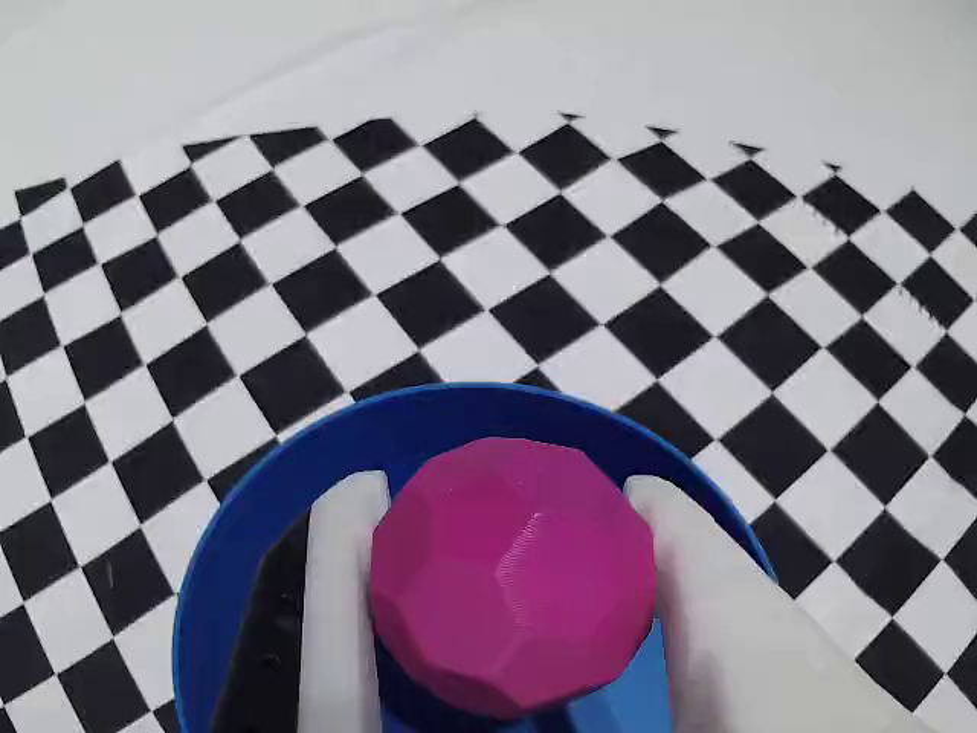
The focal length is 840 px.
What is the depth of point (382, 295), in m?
0.21
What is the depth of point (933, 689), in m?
0.15
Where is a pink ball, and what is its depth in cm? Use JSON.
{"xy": [513, 571], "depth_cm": 8.4}
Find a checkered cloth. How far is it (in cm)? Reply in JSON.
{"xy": [205, 297], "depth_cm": 20.4}
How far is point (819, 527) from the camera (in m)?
0.18
